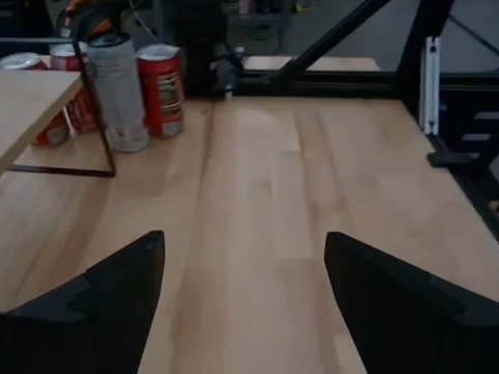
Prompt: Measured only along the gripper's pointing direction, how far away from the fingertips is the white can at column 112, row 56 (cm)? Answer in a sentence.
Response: The forward offset of the white can at column 112, row 56 from the gripper's fingertips along the gripper's pointing direction is 32.7 centimeters.

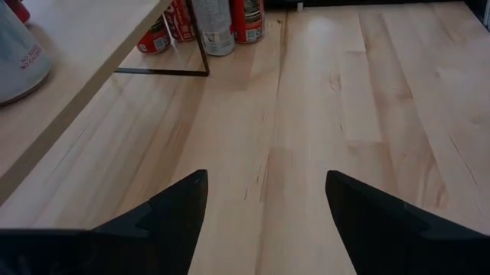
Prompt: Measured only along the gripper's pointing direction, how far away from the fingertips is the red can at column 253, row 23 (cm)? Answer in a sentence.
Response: The forward offset of the red can at column 253, row 23 from the gripper's fingertips along the gripper's pointing direction is 37.0 centimeters.

